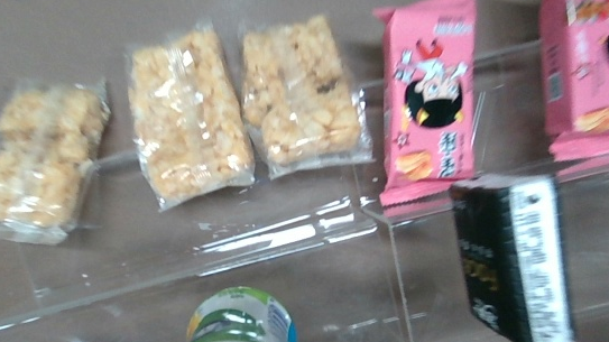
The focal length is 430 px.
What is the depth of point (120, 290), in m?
0.327
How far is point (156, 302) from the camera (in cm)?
32.8
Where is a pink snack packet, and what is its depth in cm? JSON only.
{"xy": [428, 39], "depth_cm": 24.4}
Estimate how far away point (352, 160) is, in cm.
26.7
